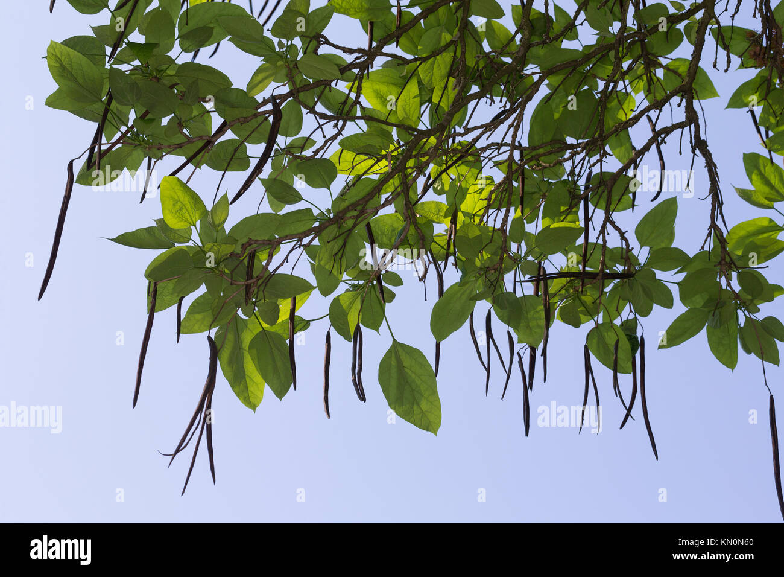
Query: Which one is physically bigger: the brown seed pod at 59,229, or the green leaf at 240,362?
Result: brown seed pod
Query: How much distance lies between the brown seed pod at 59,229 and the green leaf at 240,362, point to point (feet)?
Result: 1.4
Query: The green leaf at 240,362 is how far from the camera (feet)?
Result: 5.8
